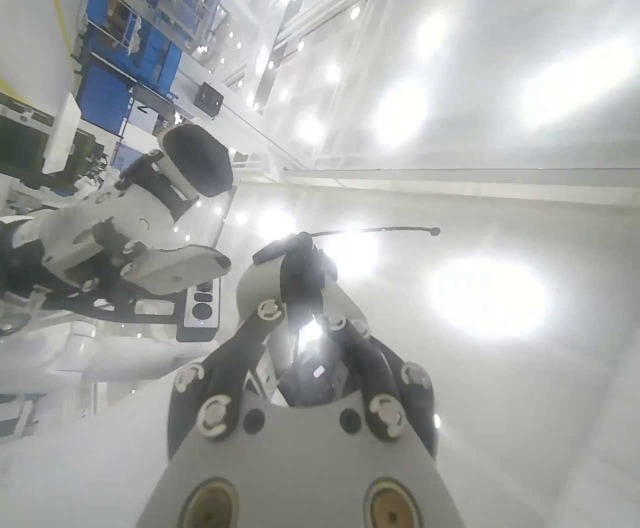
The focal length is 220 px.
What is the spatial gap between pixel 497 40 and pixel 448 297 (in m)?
2.784

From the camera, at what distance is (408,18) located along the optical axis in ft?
10.898

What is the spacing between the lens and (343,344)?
0.304ft

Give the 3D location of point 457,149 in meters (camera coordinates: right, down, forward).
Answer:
(1.561, -1.172, 2.324)

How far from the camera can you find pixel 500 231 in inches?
74.36

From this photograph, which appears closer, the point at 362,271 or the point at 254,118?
the point at 362,271

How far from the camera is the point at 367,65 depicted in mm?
3669

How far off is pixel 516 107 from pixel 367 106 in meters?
1.954

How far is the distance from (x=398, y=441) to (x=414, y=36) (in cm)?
468.2

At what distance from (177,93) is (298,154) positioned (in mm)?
2428

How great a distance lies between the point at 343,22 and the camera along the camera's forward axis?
4.385 meters

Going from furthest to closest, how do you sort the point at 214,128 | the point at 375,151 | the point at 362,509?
1. the point at 214,128
2. the point at 375,151
3. the point at 362,509

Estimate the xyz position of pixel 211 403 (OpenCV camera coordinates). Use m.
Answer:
(-0.028, 0.041, 0.065)

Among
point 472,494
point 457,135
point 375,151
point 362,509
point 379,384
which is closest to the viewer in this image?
point 362,509

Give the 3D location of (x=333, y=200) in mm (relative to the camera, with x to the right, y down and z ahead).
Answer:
(384, -936, 3355)

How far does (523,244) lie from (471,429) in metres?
1.466

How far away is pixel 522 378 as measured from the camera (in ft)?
5.066

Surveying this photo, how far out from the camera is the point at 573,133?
5.407 feet

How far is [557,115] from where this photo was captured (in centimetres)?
168.9

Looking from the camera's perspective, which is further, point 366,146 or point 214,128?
point 214,128

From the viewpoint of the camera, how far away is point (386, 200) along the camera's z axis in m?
2.695

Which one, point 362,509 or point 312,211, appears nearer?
point 362,509

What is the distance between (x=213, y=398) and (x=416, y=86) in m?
3.889
